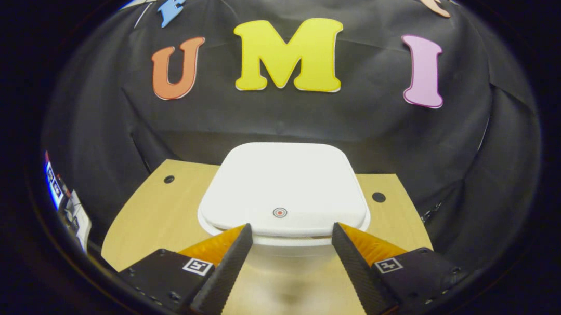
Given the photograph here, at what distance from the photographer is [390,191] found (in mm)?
529

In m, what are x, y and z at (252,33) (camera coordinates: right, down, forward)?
(-0.102, -0.453, 0.386)

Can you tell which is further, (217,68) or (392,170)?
(392,170)

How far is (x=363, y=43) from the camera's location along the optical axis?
0.340 m

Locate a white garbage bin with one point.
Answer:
(284, 253)

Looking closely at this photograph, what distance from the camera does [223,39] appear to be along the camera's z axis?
407 mm

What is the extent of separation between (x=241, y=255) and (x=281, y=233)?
5.1 centimetres

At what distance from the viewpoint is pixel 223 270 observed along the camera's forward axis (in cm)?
7.4

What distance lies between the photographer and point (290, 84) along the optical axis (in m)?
0.468

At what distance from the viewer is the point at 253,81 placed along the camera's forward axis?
0.481 m

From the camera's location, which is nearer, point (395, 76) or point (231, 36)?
point (395, 76)

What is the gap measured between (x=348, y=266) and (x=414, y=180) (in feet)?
2.406

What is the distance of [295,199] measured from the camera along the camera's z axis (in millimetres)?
186

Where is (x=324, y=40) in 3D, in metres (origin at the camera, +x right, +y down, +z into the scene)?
(0.124, -0.401, 0.366)

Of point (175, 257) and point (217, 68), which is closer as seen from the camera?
point (175, 257)

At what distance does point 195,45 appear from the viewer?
0.420 metres

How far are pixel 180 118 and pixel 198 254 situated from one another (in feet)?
2.173

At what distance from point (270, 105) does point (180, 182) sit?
49.5cm
